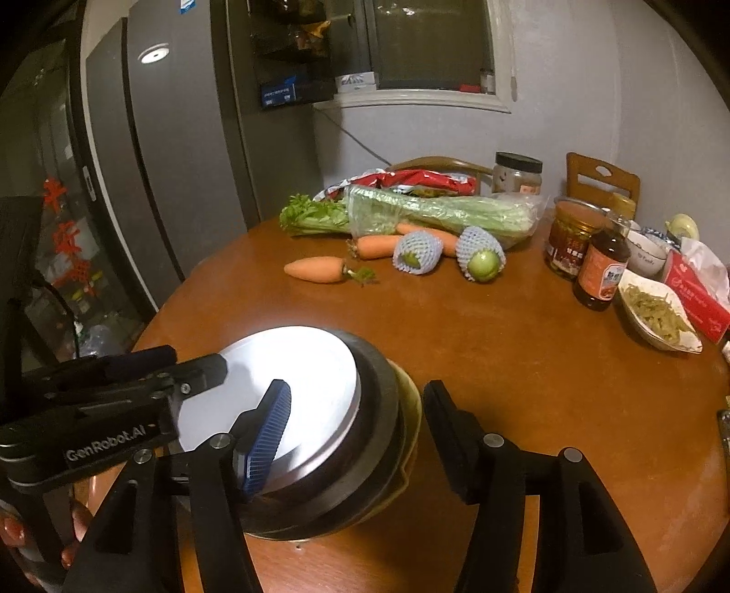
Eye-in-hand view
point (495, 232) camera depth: 34.6 centimetres.
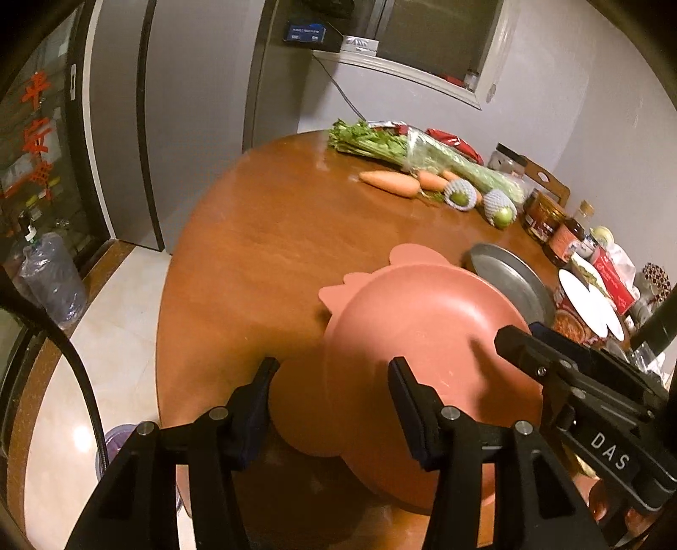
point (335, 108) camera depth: 110.5 centimetres.
